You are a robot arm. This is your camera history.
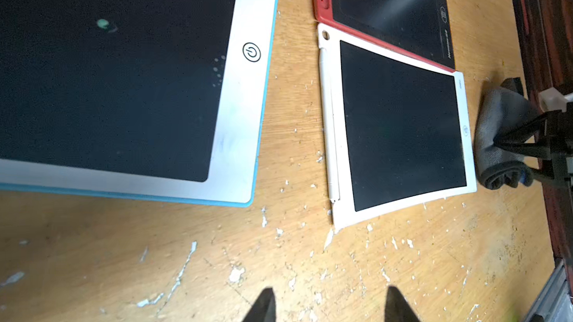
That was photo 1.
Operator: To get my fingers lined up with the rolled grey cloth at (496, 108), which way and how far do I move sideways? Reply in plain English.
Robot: The sideways correction needed to align the end effector with the rolled grey cloth at (496, 108) is 0.259 m to the right.
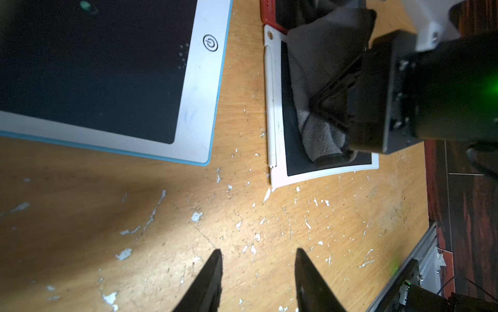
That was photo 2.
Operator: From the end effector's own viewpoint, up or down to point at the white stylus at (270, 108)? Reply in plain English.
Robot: In image space, the end effector points at the white stylus at (270, 108) after moving up.
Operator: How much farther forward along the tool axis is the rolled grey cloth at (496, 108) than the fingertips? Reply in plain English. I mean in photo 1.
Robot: Along the tool axis, the rolled grey cloth at (496, 108) sits beyond the tool tip by 0.317 m.
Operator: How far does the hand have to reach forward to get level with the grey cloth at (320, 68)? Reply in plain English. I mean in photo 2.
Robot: Measured along the approach axis, the fingertips are short of the grey cloth at (320, 68) by 0.131 m.
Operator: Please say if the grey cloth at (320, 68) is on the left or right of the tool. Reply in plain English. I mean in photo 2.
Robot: To reach the grey cloth at (320, 68), the hand has to go right.
